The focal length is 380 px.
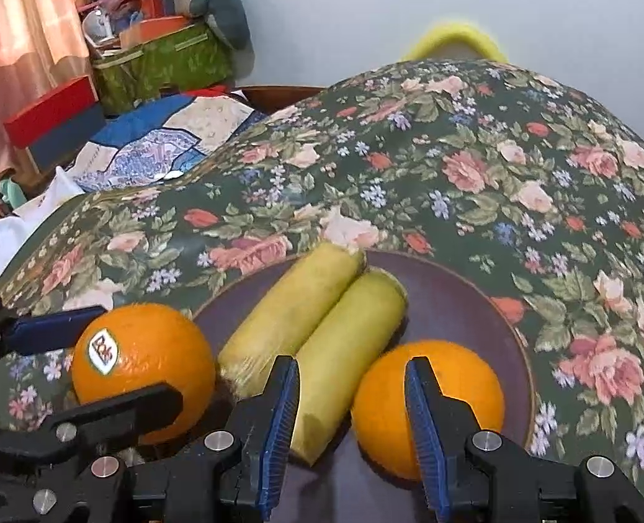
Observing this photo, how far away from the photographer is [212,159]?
0.508m

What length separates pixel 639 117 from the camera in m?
0.898

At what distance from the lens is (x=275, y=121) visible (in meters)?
0.551

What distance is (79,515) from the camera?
5.1 cm

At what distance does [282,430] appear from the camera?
87 millimetres

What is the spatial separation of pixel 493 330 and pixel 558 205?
0.184 m

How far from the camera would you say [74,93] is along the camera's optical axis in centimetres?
83.8

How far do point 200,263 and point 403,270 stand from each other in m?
0.147

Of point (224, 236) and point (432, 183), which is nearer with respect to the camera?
point (224, 236)

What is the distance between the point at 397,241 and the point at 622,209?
23.2 centimetres

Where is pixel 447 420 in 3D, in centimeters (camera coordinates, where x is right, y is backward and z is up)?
(3.0, -8.3, -3.8)

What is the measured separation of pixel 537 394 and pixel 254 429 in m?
0.158

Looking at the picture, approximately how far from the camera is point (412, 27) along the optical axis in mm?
1135

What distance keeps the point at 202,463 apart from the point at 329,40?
60.39 inches

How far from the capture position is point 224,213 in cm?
33.6

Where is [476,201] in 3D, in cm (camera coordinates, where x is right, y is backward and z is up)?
(13.0, -30.5, 5.2)

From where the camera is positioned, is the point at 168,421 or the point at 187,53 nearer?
the point at 168,421

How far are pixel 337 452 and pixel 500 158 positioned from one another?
0.314m

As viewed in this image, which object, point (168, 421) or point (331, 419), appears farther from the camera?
point (331, 419)

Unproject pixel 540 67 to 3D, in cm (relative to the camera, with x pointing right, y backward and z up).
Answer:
(70.8, -100.2, 65.5)

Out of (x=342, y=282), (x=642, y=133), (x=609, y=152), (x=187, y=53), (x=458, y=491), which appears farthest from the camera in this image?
(x=187, y=53)

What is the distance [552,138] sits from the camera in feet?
1.194

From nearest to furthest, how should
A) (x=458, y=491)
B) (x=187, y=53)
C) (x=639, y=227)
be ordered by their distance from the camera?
(x=458, y=491) → (x=639, y=227) → (x=187, y=53)
